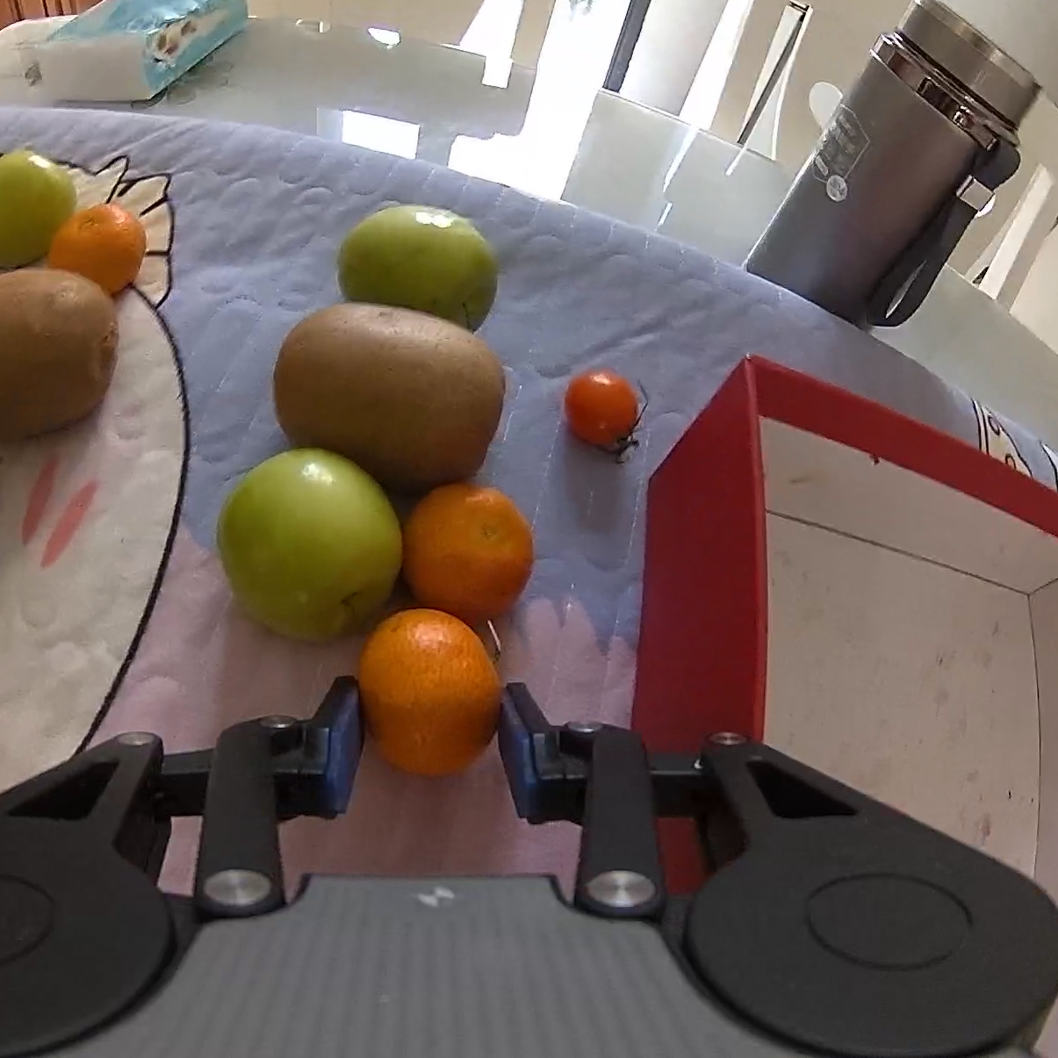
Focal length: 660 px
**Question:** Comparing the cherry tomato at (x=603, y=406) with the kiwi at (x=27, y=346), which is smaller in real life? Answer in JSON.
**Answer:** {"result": "cherry tomato"}

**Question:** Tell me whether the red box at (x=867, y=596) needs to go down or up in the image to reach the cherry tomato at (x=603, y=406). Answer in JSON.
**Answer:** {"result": "up"}

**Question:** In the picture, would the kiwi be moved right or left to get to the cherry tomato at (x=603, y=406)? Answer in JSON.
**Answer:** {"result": "right"}

